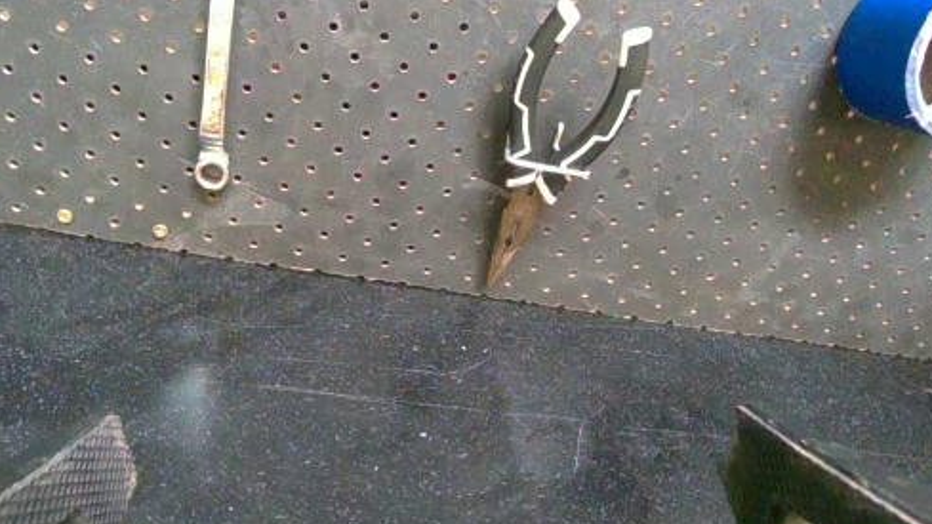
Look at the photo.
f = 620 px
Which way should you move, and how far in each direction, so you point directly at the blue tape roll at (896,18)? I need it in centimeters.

Right: 22.5 centimetres / up: 2.8 centimetres.

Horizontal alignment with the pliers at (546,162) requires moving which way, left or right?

Right.

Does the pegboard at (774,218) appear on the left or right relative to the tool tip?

Right.

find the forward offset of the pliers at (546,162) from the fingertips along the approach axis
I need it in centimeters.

23.3 centimetres.

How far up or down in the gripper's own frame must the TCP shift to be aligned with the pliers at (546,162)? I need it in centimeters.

Down: 4.2 centimetres.

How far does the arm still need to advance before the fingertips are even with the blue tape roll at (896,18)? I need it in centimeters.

26.2 centimetres.

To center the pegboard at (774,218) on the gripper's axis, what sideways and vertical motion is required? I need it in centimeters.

Right: 20.5 centimetres / down: 9.3 centimetres.

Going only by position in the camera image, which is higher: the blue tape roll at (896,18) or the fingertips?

The blue tape roll at (896,18).

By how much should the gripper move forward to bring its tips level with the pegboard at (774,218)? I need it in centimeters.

28.1 centimetres.

